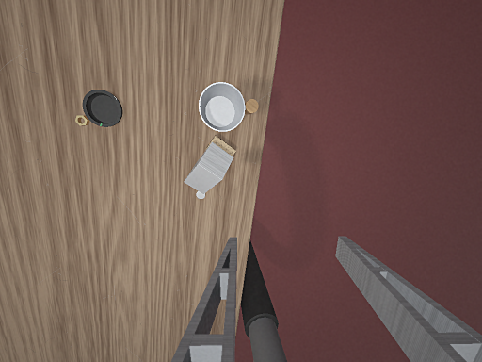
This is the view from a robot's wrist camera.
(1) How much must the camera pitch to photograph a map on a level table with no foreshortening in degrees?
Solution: 18
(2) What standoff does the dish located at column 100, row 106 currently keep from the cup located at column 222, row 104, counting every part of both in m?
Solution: 0.13
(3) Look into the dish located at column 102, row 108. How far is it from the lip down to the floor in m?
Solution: 0.01
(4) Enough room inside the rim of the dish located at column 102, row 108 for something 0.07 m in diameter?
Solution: nope
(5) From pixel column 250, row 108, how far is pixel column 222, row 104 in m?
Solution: 0.06
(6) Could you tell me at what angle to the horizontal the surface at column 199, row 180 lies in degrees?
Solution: 49
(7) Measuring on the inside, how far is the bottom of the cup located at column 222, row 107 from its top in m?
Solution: 0.08
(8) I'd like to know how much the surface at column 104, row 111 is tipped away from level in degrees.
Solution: 0
